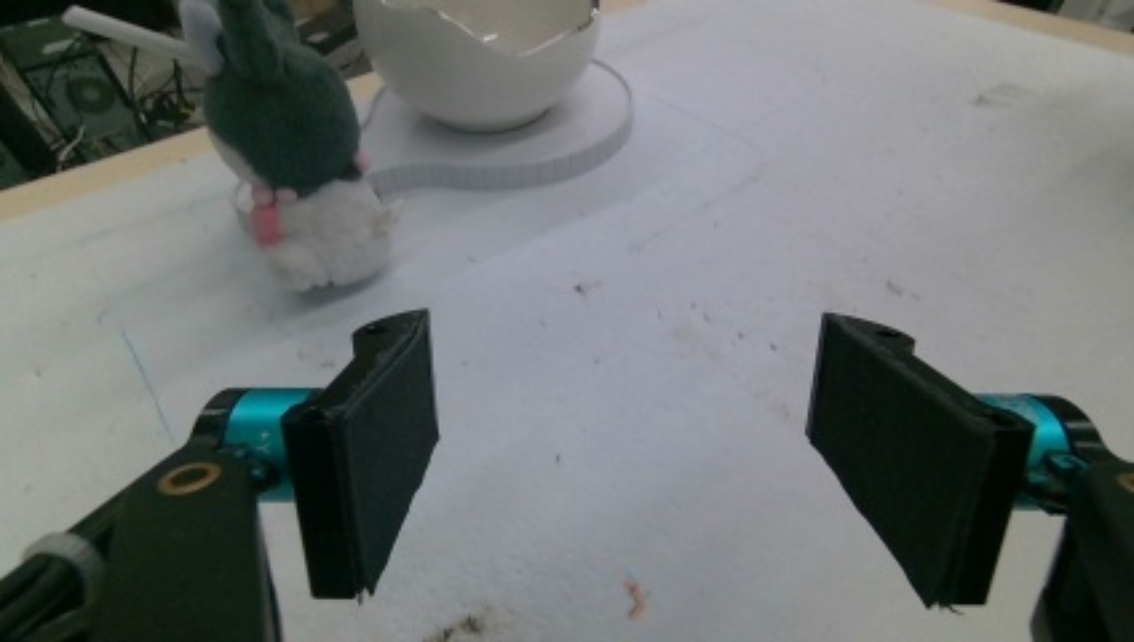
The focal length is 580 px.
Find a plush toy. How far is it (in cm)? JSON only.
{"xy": [282, 121], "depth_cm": 22.1}
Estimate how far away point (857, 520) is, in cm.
19.3
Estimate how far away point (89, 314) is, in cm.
26.2
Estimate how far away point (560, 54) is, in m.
0.30
